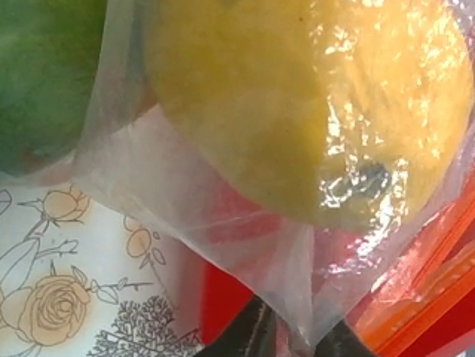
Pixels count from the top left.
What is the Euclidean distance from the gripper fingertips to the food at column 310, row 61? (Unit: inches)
3in.
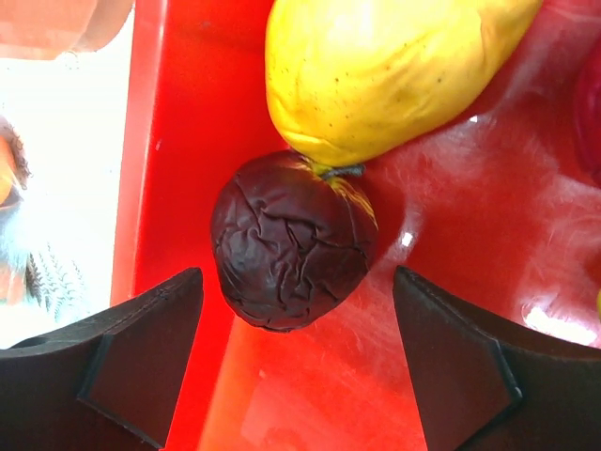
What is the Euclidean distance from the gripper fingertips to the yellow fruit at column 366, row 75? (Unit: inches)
3in.
